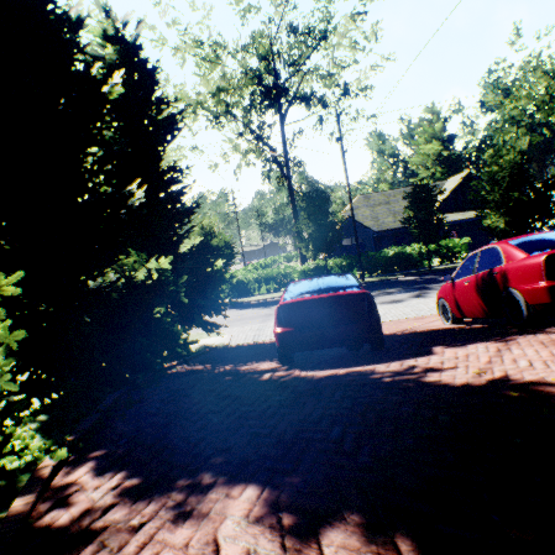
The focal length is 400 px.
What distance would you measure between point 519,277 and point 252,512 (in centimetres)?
570

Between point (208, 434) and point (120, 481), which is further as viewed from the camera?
point (208, 434)

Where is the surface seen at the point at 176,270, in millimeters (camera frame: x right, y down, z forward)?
(-3226, -263, 12670)

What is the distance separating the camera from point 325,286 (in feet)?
24.2

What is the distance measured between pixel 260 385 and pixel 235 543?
3790 millimetres

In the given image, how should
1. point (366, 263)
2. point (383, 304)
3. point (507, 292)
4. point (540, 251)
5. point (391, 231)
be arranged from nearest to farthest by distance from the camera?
point (540, 251) < point (507, 292) < point (383, 304) < point (366, 263) < point (391, 231)

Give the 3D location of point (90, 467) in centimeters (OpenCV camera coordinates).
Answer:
(-188, 191, 410)

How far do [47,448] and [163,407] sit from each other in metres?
1.62

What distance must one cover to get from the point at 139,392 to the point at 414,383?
16.1 ft

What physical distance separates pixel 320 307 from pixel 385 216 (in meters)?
36.7

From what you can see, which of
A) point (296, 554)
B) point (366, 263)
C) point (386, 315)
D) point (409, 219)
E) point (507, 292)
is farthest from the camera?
point (366, 263)

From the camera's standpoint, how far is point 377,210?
1659 inches

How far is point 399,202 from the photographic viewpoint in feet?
140

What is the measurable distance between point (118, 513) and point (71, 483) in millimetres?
1013

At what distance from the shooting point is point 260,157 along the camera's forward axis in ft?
122

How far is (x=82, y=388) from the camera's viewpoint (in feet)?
24.7

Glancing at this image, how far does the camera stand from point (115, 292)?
30.6 ft

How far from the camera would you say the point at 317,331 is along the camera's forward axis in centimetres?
659

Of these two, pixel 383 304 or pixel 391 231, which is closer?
pixel 383 304

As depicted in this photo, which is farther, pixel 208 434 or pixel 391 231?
pixel 391 231

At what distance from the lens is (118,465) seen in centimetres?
403

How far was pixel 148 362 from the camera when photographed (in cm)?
884

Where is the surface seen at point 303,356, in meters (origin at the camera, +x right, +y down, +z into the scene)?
(0.54, 1.61, 8.19)
